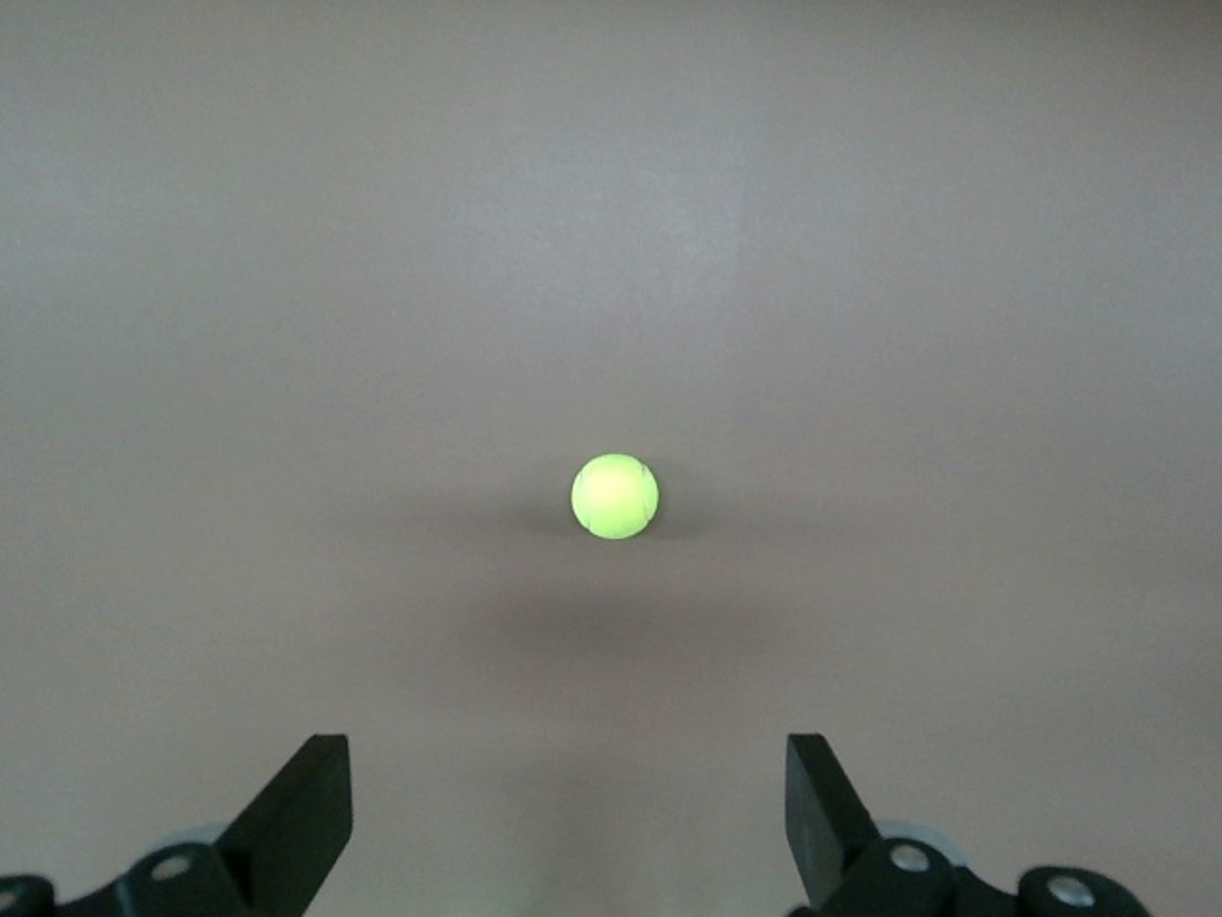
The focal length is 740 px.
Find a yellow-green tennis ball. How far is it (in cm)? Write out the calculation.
Location: (617, 486)
Edges: (571, 496), (657, 496)
Size in pixels = 657 − 571 = 86 px
Physical size ≈ 6.4 cm
Depth = focal length × physical size ÷ size in pixels = 740 × 6.4 ÷ 86 = 55.1 cm
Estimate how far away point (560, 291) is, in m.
0.566
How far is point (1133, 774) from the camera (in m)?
0.620
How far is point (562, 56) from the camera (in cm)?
53.4
